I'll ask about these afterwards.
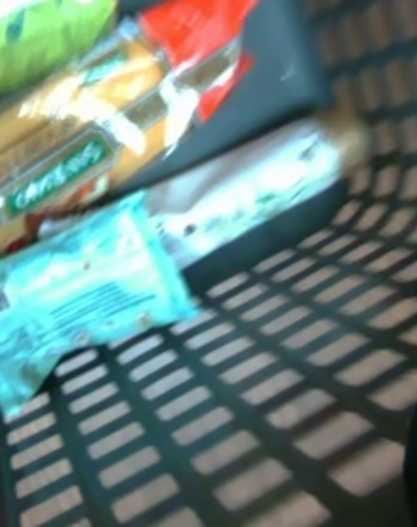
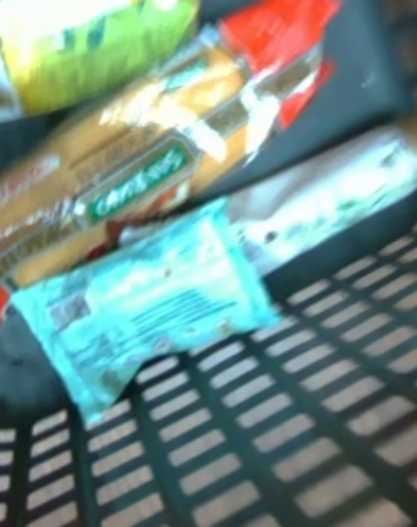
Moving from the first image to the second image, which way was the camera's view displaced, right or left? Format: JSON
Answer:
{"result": "left"}
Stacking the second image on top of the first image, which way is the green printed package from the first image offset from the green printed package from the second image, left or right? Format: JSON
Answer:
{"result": "left"}
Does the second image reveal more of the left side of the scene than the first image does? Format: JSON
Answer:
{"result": "yes"}
